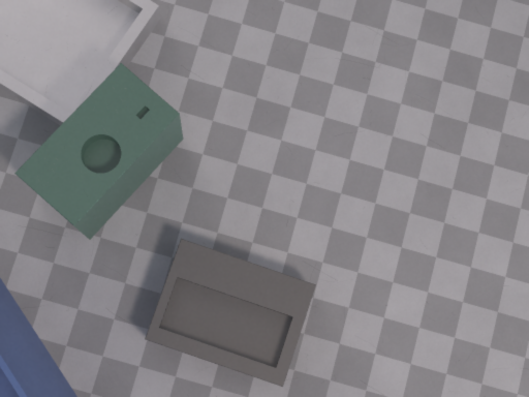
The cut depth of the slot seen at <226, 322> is 7mm.
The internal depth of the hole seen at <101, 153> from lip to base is 12mm.
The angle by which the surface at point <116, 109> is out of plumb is 90°.
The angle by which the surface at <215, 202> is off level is 0°.
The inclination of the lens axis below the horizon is 79°.
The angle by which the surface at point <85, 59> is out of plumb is 90°.
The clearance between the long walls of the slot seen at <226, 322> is 34mm.
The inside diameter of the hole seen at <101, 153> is 25mm.
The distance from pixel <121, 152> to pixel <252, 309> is 132mm.
